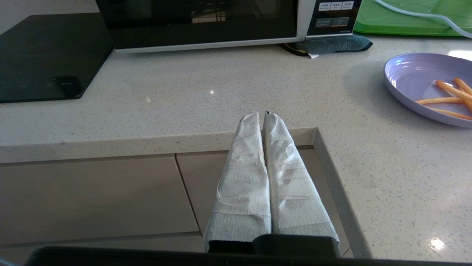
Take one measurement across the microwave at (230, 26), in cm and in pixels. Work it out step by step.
Real span ≈ 47.2 cm
Opposite edges: (106, 26), (353, 26)
Span in pixels = 353 − 106 = 247 px
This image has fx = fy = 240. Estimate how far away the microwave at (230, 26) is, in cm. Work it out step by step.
Distance = focal length × real span ÷ span in pixels = 240 × 47.2 ÷ 247 = 45.9 cm
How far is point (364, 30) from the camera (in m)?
0.544
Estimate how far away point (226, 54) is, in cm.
49.7
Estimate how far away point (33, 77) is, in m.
0.454
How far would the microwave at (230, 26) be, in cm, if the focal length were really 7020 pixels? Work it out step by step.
Distance = focal length × real span ÷ span in pixels = 7020 × 47.2 ÷ 247 = 1341.5 cm
